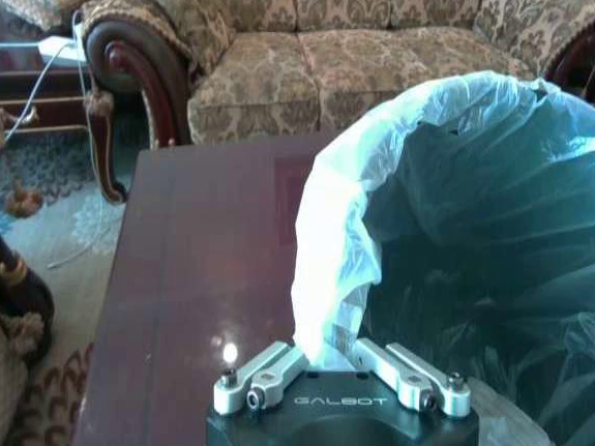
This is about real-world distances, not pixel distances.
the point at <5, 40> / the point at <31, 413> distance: 1.13 meters
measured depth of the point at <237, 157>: 0.95 meters
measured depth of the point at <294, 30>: 1.74 meters
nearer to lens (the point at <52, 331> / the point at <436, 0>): The point at <52, 331>
